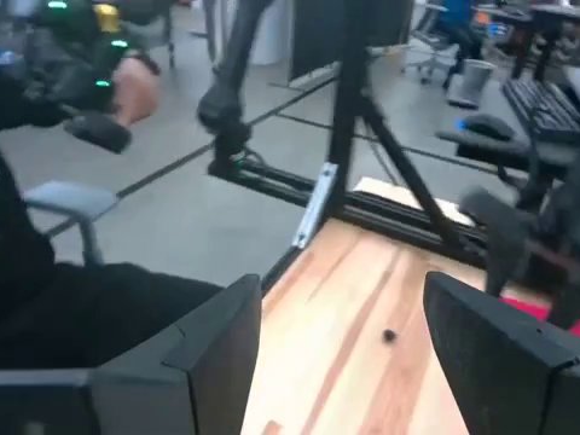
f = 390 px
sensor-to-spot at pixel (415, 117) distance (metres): 3.52
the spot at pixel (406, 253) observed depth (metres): 0.65
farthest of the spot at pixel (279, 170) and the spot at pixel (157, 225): spot at pixel (157, 225)
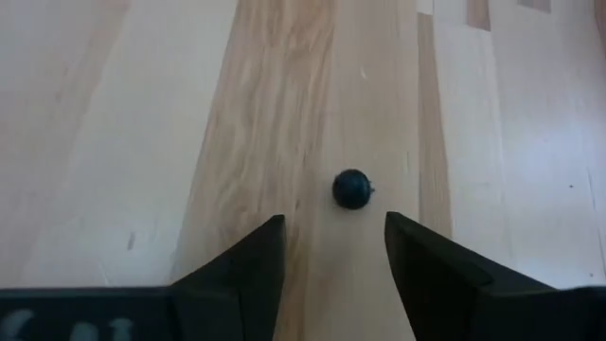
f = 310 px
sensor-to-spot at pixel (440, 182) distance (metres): 0.13
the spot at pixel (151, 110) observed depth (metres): 0.12
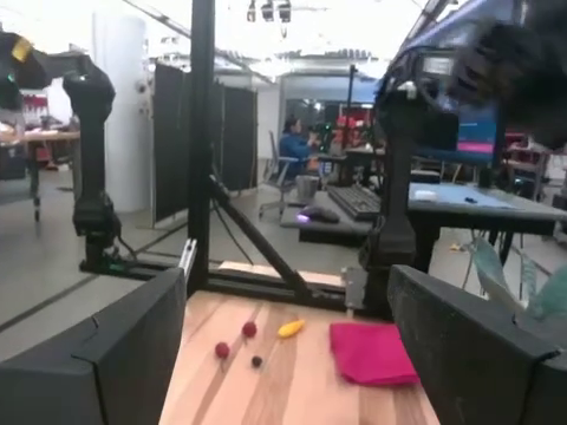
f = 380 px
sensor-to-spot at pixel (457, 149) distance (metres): 1.09
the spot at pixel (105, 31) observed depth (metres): 3.84
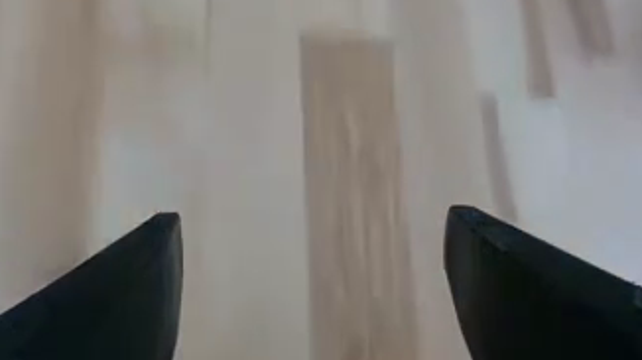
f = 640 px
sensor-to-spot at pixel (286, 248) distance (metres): 0.27
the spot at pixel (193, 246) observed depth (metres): 0.26
